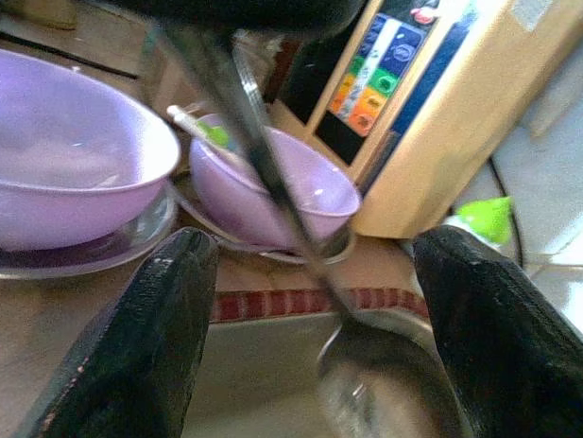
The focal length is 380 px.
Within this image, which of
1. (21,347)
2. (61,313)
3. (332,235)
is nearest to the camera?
(21,347)

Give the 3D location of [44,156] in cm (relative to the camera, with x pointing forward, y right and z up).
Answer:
(22.8, -15.1, 3.8)

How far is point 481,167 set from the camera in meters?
0.428

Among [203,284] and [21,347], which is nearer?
[203,284]

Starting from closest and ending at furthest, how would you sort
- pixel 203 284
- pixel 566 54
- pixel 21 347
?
pixel 203 284 → pixel 21 347 → pixel 566 54

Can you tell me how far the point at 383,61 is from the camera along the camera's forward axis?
13.69 inches

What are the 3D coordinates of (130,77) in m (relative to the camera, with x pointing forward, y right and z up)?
(0.491, -0.211, 0.186)

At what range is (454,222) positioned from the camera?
13.39 inches

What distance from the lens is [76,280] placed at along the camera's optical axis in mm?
197

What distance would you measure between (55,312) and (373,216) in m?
0.271

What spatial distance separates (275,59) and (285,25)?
388 millimetres

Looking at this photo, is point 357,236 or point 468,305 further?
point 357,236

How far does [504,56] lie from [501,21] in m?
0.033

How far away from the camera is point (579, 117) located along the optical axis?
1.209ft

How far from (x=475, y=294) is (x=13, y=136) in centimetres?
26.0

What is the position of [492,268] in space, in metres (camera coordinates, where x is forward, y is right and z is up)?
(0.070, 0.037, -0.009)

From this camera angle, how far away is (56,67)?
24.1 cm

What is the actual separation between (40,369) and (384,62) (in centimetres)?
33.9

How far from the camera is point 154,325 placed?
0.198 feet

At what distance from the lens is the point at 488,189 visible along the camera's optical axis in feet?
1.381

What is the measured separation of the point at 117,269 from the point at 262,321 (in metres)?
0.102

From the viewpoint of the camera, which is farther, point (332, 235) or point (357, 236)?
point (357, 236)

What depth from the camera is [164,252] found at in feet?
0.262
